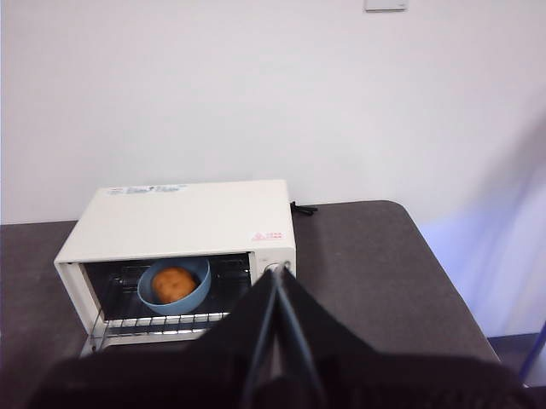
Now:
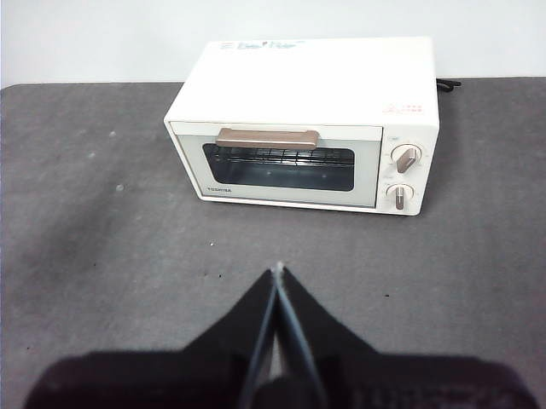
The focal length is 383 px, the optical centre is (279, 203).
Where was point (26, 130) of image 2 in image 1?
out of view
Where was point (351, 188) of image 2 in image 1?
hidden
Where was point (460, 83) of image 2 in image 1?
[317, 209]
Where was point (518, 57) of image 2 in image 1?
[355, 187]
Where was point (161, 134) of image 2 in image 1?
[46, 274]
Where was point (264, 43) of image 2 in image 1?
[151, 188]
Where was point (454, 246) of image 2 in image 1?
hidden
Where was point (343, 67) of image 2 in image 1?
[220, 205]
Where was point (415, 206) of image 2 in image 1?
hidden
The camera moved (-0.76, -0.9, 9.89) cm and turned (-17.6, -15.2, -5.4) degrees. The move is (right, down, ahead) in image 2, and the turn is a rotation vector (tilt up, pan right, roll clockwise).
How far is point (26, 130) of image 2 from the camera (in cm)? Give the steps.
In image 1: out of view, so can't triangulate
Estimated depth: about 88.2 cm
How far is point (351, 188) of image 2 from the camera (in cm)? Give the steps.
In image 1: hidden, so can't triangulate
Estimated depth: about 56.9 cm
